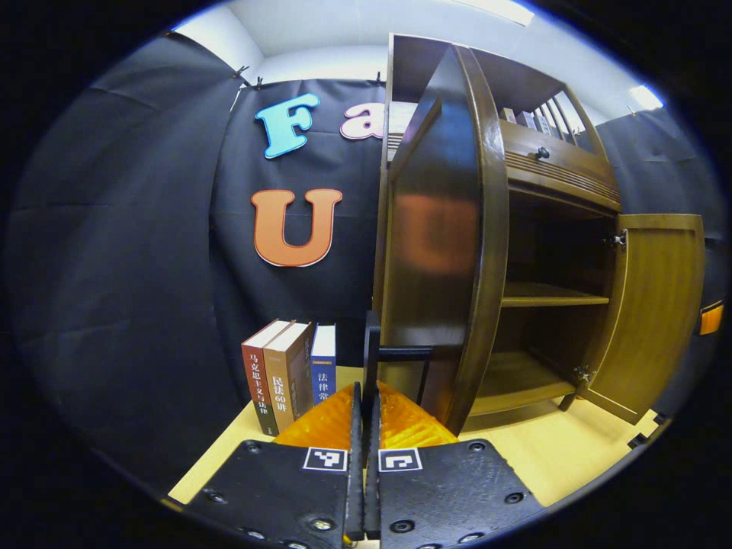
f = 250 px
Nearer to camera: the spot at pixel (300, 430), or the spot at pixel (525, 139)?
The spot at pixel (300, 430).
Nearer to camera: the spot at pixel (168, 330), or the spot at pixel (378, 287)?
The spot at pixel (378, 287).
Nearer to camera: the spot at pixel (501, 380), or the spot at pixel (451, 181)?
The spot at pixel (451, 181).
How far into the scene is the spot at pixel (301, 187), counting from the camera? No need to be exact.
0.74 m.
